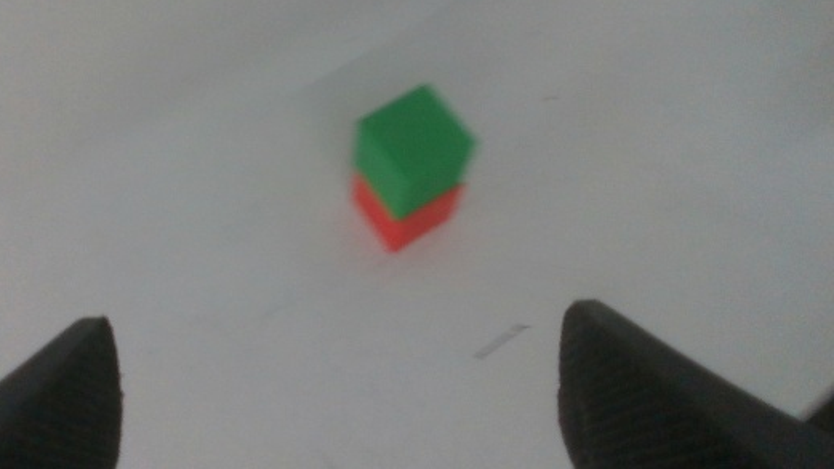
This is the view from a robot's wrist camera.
the green cube located at (415, 143) axial distance ahead of gripper: 0.28 m
the green cube located at (415, 143) left-right relation to gripper: right
